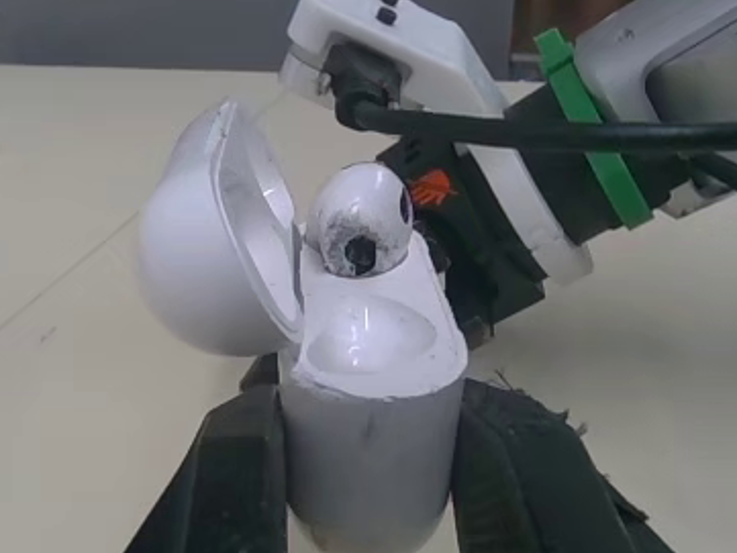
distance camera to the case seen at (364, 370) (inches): 3.3
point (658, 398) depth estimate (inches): 10.3
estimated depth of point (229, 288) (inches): 3.5
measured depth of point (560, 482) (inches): 2.8
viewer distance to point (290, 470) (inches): 3.4
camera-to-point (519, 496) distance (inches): 2.8
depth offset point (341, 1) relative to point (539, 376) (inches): -2.6
